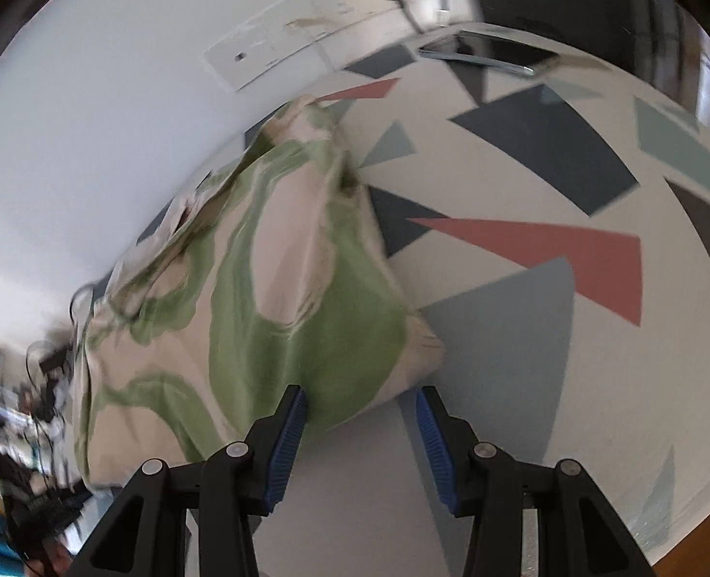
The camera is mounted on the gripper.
[INFO] depth offset the spot at pixel (453, 188) relative to the spot at pixel (364, 303) (inches): 2.0
[INFO] camera range to the spot at pixel (406, 420) (inches): 4.9
[INFO] the spot at pixel (444, 456) z distance from camera (inches): 2.9
[INFO] the spot at pixel (347, 99) vs the spot at pixel (432, 214) depth delta (inches): 5.1
[INFO] the spot at pixel (406, 319) depth from viewpoint (inches): 4.7
